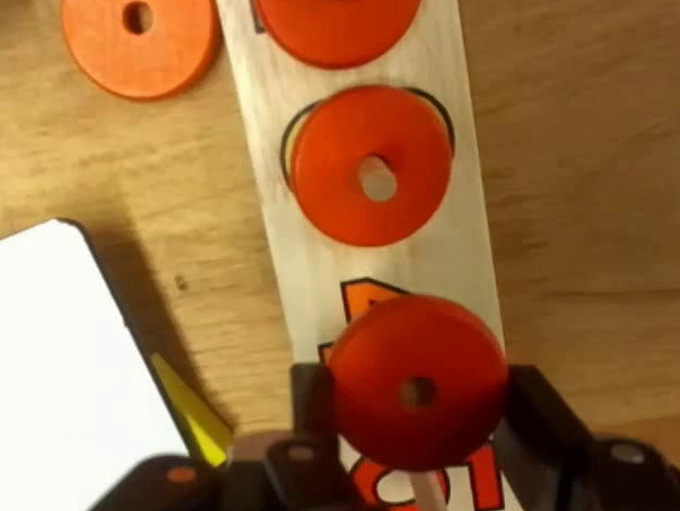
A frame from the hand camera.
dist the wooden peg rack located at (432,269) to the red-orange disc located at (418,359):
6 cm
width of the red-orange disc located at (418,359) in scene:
3 cm
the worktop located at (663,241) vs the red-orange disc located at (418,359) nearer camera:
the red-orange disc
